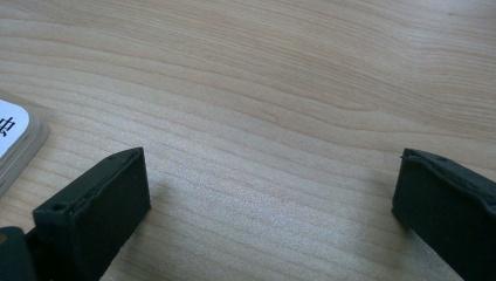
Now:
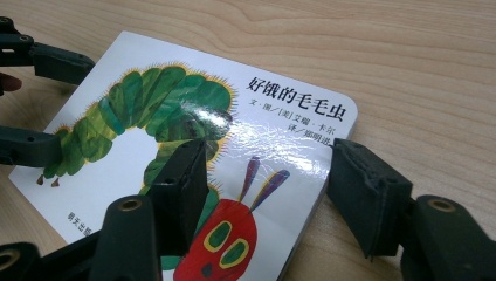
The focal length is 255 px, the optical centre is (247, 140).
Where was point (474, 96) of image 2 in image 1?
[161, 105]
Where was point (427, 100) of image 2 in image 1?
[123, 108]
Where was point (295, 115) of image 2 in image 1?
out of view
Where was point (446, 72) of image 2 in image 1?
[146, 81]
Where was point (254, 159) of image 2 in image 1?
out of view
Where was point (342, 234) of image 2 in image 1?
out of view
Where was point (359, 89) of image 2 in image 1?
[64, 98]
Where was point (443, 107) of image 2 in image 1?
[134, 115]
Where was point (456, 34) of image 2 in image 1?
[165, 48]
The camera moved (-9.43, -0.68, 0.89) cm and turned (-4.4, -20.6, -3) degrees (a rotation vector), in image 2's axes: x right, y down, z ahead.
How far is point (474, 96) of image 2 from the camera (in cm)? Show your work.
In image 1: (161, 105)
Lens distortion: small
Without the rotation = (161, 105) rotated by (4.4, 20.6, 3) degrees = (258, 85)
Parallax in x = 258 − 474 = -216 px
Pixels from centre = 258 − 247 = 11 px
Depth = (focal length × move right − pixels from centre × move ahead) ÷ parallax = (255 × (-9.43) − 11 × 0.89) ÷ (-216) = (-2404.65 − 9.79) ÷ (-216) = -2414.44 ÷ (-216) = 11.2 cm
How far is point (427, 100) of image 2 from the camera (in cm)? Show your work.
In image 1: (123, 108)
Lens distortion: small
Without the rotation = (123, 108) rotated by (4.4, 20.6, 3) degrees = (224, 88)
Parallax in x = 224 − 427 = -203 px
Pixels from centre = 224 − 247 = -23 px
Depth = (focal length × move right − pixels from centre × move ahead) ÷ parallax = (255 × (-9.43) − (-23) × 0.89) ÷ (-203) = (-2404.65 − (-20.47)) ÷ (-203) = -2384.18 ÷ (-203) = 11.7 cm
